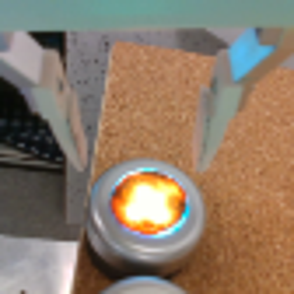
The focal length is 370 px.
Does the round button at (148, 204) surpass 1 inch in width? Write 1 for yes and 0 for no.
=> 1
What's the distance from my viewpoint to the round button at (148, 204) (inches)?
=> 7.9
